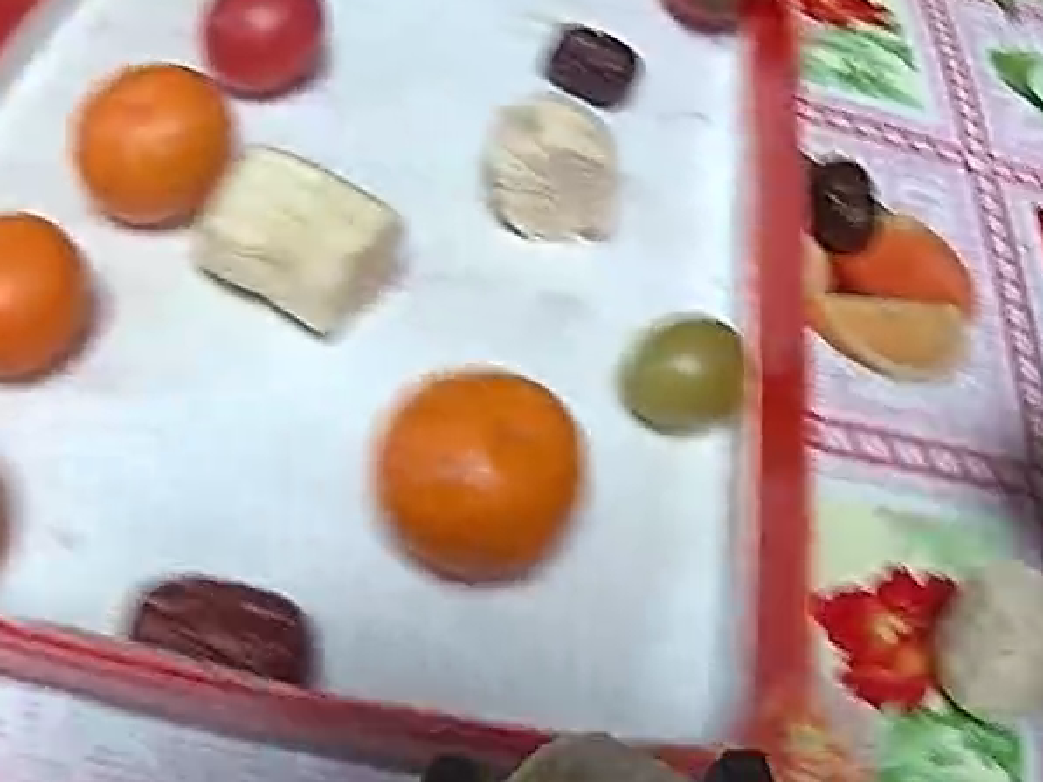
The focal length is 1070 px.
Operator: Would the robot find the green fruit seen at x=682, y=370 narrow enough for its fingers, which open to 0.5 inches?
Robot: Nope
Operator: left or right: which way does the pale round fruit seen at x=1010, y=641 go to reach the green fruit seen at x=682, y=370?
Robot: Left
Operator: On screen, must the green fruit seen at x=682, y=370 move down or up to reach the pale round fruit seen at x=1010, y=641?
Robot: Down
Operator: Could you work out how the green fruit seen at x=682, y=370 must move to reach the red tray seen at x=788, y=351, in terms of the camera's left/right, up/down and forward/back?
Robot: 0.9 inches to the right, 0.2 inches up and 0.0 inches forward
